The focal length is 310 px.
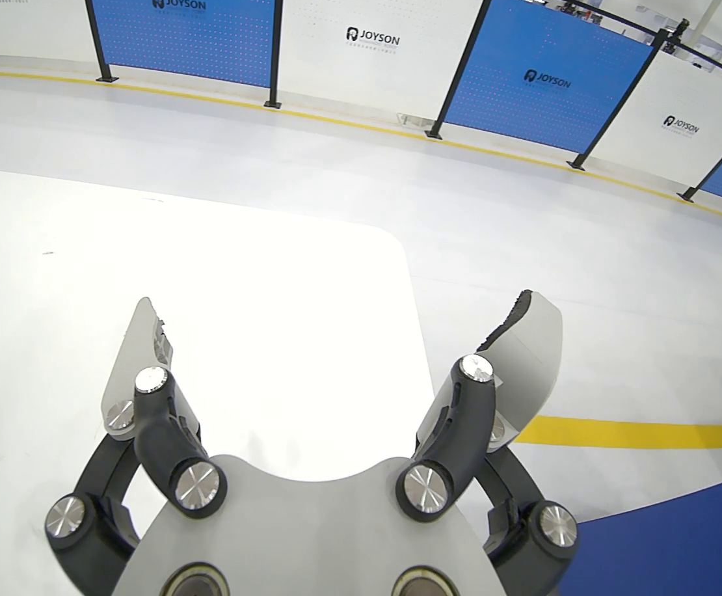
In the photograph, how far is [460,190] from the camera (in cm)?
209.5

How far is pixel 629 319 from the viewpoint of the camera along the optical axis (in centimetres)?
169.0

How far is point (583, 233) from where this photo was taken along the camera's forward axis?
214.7 cm

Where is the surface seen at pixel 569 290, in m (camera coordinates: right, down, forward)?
(1.064, -0.030, 1.707)

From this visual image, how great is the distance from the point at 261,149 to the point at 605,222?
2.483m

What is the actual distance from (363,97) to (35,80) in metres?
2.489

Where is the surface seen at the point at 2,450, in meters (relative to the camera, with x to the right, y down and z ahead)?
(-0.265, 0.116, 0.195)

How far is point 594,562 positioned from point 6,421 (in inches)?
48.34

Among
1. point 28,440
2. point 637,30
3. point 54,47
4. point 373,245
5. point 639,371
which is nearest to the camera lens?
point 28,440

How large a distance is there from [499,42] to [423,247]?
175.0 centimetres

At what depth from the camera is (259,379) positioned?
28.0cm

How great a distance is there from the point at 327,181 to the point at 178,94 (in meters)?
1.508

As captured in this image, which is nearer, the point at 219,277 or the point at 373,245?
the point at 219,277

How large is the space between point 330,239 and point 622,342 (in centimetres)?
172.7

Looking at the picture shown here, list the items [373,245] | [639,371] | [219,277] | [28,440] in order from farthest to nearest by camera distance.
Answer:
[639,371]
[373,245]
[219,277]
[28,440]

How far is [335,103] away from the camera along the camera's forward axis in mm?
2303

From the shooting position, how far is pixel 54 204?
352mm

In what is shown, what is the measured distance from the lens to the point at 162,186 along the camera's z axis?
1423 mm

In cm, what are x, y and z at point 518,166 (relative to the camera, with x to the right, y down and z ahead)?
(125.9, -105.5, 259.3)

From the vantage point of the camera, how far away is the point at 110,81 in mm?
2044

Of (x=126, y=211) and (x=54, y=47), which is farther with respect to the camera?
(x=54, y=47)

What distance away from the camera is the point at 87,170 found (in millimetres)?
1367

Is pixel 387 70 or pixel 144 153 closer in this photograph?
pixel 144 153
